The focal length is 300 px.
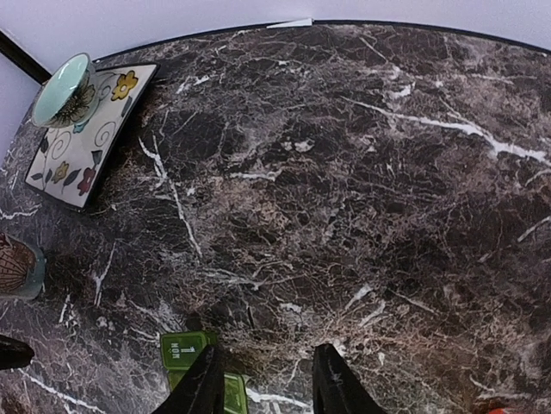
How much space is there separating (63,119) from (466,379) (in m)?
0.483

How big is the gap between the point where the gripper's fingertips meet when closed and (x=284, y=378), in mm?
117

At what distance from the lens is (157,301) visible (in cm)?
23.7

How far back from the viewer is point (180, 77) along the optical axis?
330 millimetres

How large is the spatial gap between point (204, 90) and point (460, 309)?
0.318 metres

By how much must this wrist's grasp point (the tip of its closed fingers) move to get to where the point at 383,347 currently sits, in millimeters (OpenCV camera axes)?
(79, 43, 82)

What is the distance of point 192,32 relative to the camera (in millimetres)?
384

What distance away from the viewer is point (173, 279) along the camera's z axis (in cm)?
24.0

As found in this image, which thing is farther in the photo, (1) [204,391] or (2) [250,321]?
(2) [250,321]

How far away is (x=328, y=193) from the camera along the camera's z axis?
0.737 feet

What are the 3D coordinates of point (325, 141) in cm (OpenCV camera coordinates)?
(4.8, -5.5, 24.0)

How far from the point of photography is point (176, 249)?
24.8 centimetres

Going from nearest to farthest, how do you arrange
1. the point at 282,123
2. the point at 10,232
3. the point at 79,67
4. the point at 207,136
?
1. the point at 282,123
2. the point at 207,136
3. the point at 79,67
4. the point at 10,232

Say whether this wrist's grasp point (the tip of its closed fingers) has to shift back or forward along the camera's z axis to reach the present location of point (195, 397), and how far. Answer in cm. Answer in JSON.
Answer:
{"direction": "back", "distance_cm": 3.1}

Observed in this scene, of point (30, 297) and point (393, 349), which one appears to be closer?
point (393, 349)

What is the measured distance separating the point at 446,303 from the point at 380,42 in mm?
254

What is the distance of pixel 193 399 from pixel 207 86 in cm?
31.1

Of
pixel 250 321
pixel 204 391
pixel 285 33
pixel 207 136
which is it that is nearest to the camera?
pixel 204 391

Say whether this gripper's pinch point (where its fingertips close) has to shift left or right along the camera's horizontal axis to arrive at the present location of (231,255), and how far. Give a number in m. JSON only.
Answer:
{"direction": "left", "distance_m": 0.029}

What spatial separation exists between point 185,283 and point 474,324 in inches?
8.91

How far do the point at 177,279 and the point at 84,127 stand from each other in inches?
10.79

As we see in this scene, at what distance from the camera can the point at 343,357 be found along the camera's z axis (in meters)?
0.181

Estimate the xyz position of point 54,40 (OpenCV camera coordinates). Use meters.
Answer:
(-0.438, -0.342, 0.430)

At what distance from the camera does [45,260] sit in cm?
30.3

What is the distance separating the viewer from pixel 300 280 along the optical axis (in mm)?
209

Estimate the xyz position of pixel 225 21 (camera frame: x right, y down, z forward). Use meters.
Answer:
(-0.059, -0.259, 0.353)

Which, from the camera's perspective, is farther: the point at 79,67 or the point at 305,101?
the point at 79,67
